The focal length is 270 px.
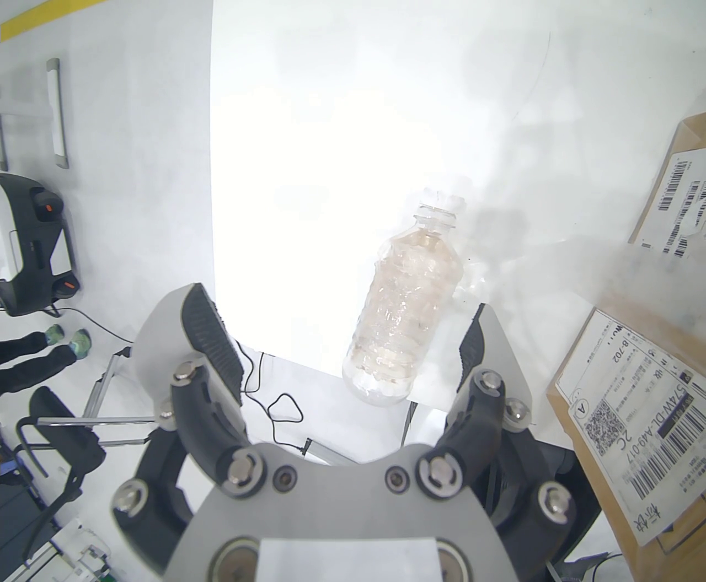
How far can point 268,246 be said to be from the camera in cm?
28.1

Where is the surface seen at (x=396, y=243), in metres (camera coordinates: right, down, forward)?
(0.048, -0.046, 0.240)

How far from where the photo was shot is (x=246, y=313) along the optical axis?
32.1 centimetres

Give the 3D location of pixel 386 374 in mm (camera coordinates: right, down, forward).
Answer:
(44, 82, 267)

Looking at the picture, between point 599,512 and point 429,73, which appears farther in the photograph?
point 599,512

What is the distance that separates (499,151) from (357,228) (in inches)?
5.00

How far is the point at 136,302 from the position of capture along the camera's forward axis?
52.20 inches

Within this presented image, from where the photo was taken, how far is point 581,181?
0.601 ft

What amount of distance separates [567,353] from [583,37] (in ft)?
0.793

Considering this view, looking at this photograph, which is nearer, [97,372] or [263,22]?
[263,22]

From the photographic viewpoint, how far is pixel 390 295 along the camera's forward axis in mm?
256

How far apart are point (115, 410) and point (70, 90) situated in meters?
1.861

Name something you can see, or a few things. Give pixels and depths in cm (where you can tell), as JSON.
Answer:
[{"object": "plastic water bottle", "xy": [405, 314]}, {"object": "cardboard box", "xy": [634, 413]}, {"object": "tabletop", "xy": [353, 137], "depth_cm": 22.2}]

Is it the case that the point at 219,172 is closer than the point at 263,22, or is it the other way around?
the point at 263,22

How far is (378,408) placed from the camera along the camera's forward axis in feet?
3.441

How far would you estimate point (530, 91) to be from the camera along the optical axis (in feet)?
0.576

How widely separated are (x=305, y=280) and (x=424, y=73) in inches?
8.09

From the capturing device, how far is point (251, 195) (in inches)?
10.55
